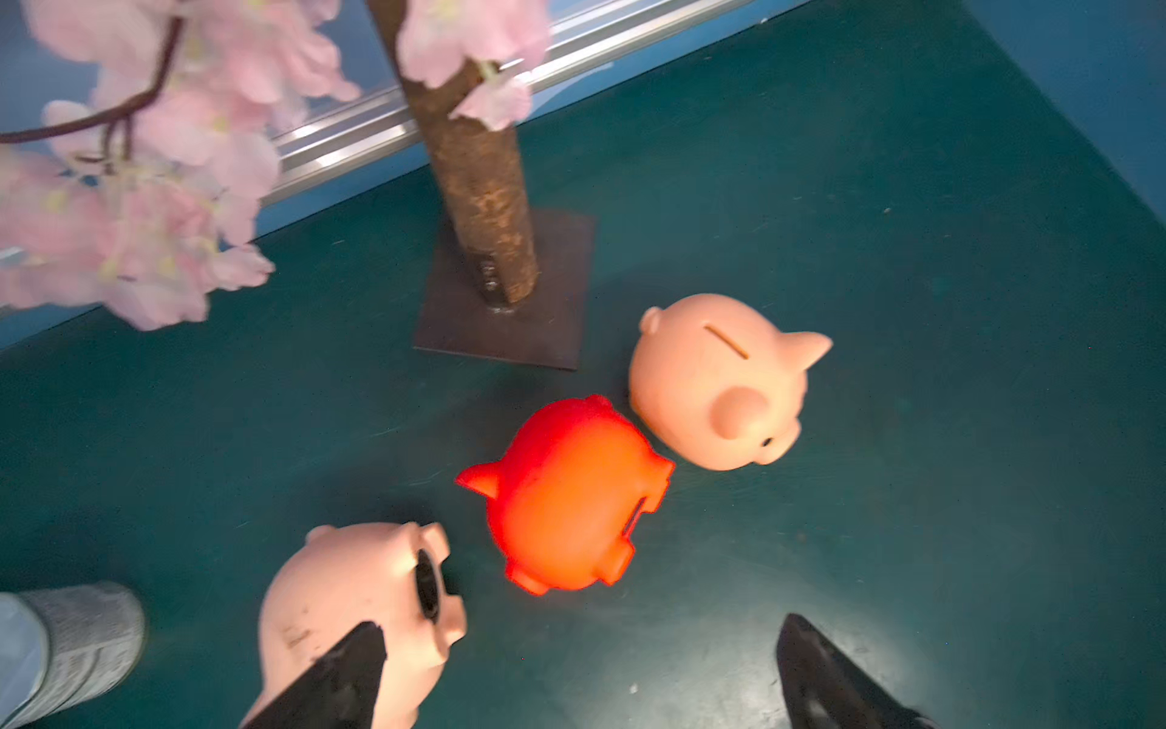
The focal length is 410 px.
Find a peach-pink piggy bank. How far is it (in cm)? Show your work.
Pixel: (718, 370)
Opposite edges: (634, 352), (799, 412)
Size in the image = √((799 − 634)² + (412 − 352)²) = 176 px
Real size ≈ 10.3 cm
Distance = focal length × real size / size in the image = 410 × 10.3 / 176 = 24.0 cm
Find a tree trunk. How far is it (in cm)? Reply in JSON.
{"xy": [475, 160], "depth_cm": 20.8}
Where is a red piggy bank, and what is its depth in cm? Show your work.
Pixel: (577, 479)
Opposite edges: (505, 554), (646, 440)
Size in the image = √((646 − 505)² + (554 − 440)²) = 181 px
Real size ≈ 10.1 cm
Distance = focal length × real size / size in the image = 410 × 10.1 / 181 = 22.9 cm
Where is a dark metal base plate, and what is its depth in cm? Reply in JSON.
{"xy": [536, 332], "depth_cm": 34.3}
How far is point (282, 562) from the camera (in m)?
0.302
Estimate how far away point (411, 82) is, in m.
0.171
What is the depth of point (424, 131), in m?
0.196
